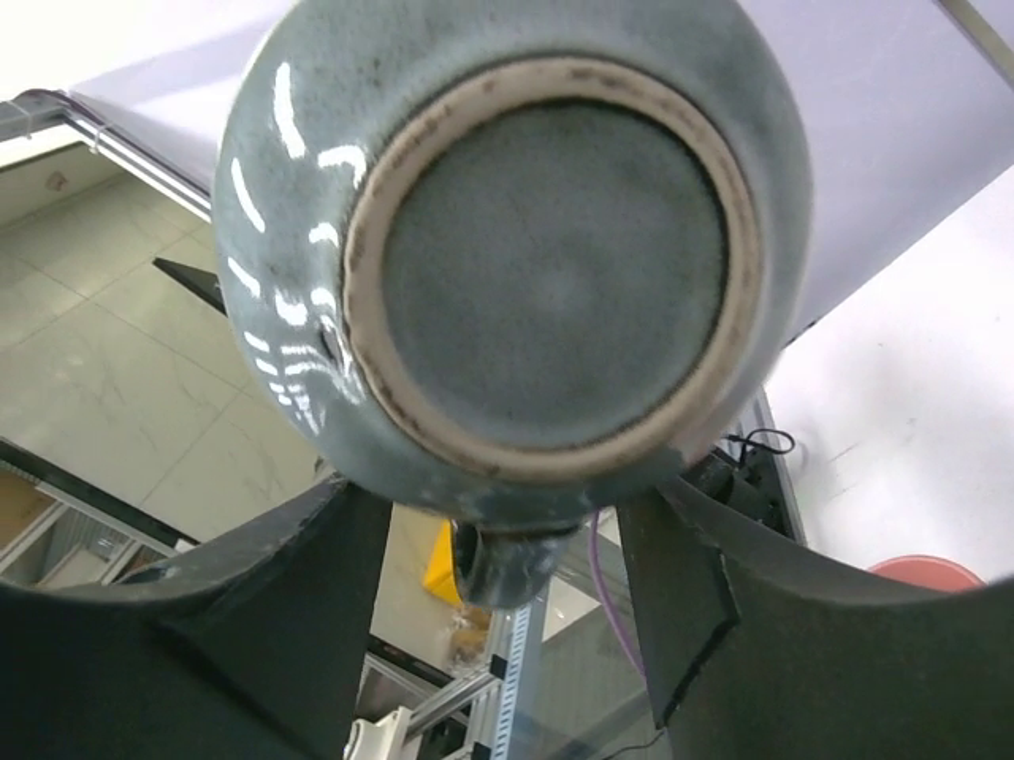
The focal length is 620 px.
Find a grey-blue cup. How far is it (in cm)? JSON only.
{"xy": [512, 225], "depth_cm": 6.9}
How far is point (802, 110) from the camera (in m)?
0.664
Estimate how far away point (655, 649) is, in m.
0.110
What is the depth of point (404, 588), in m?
2.648
